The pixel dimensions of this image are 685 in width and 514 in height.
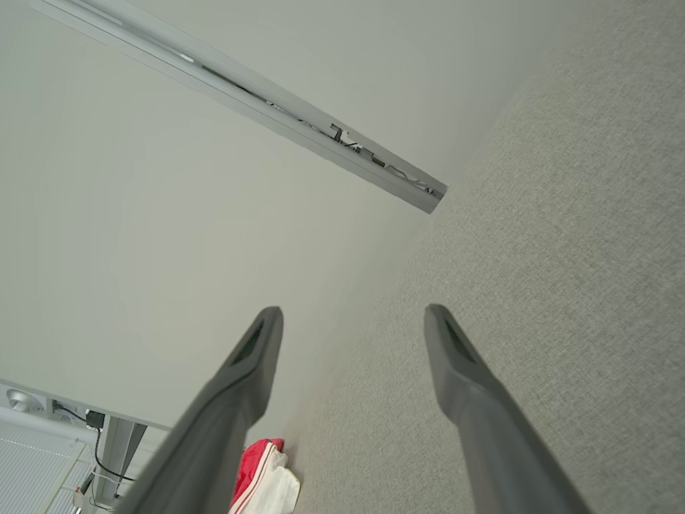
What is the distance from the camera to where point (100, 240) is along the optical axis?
2.598 ft

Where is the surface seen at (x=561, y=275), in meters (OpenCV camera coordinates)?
(0.131, 0.011, 0.205)

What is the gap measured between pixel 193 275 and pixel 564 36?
0.79 metres

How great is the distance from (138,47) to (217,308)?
0.55 metres

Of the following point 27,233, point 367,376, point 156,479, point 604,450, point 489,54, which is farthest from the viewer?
point 27,233

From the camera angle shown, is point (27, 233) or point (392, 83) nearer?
point (392, 83)

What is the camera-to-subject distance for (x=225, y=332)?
0.92 meters

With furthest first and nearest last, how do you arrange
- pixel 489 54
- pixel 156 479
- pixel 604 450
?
pixel 489 54
pixel 604 450
pixel 156 479

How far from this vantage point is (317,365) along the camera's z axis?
967 millimetres

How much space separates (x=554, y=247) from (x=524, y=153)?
11.9 cm

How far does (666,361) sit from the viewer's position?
0.14 meters

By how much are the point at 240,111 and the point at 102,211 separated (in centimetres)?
37.9

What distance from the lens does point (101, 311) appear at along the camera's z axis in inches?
34.77

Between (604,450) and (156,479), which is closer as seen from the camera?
(156,479)

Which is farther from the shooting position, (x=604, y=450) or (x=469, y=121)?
(x=469, y=121)

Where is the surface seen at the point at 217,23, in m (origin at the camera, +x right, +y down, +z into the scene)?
(-0.208, -0.386, 0.608)

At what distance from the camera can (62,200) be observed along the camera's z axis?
74.9 centimetres

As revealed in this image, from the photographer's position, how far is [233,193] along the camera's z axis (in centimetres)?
74.1

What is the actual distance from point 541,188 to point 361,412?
0.870ft

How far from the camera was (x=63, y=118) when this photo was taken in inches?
26.51

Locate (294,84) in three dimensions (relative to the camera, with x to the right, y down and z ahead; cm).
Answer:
(-8.6, -30.6, 65.1)

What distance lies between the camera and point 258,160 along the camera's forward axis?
709mm

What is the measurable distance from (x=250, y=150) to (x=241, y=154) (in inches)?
0.75
